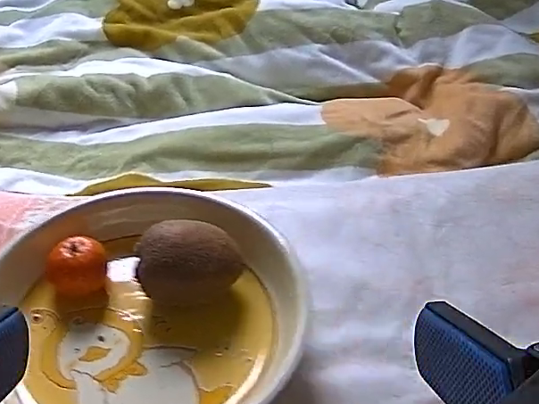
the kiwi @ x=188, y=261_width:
6.1 cm
